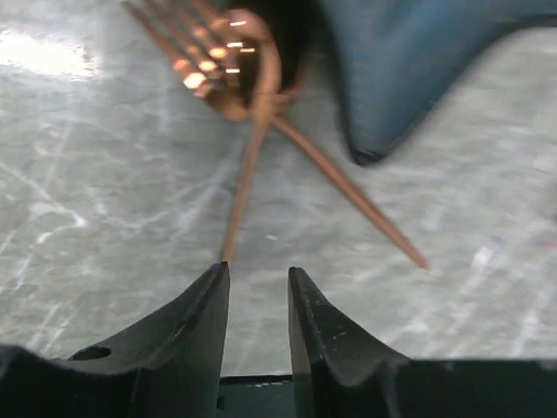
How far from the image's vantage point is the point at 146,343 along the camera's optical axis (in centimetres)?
7.7

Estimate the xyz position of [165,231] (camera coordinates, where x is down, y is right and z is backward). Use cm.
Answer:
(1.1, -5.6, -21.2)

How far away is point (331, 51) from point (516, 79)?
119mm

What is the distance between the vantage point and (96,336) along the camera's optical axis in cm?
23.8

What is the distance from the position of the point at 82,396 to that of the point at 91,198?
16.3 cm

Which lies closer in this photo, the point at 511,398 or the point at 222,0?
the point at 511,398

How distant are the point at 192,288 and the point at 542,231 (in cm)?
26.0

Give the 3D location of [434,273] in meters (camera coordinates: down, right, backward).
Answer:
(0.042, 0.101, -0.280)

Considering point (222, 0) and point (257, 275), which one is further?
point (257, 275)

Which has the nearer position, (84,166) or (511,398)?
(511,398)

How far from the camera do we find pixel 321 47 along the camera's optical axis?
0.181 metres

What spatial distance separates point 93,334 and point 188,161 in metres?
0.120

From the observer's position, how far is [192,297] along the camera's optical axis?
0.106m

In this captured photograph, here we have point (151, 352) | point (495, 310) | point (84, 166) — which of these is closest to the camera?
point (151, 352)

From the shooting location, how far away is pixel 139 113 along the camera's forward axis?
17.7cm

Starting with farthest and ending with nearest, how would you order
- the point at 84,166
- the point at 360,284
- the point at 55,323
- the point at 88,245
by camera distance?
the point at 360,284, the point at 55,323, the point at 88,245, the point at 84,166

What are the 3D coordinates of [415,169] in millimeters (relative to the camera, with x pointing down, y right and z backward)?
(-21, 72, -229)

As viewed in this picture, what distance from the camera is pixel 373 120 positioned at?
16.8 centimetres

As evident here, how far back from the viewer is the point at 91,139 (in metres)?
0.178

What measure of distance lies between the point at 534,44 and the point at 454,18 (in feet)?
0.227

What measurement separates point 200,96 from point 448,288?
0.217m

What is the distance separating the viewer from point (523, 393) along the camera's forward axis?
0.031 m

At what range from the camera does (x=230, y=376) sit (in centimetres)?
28.9
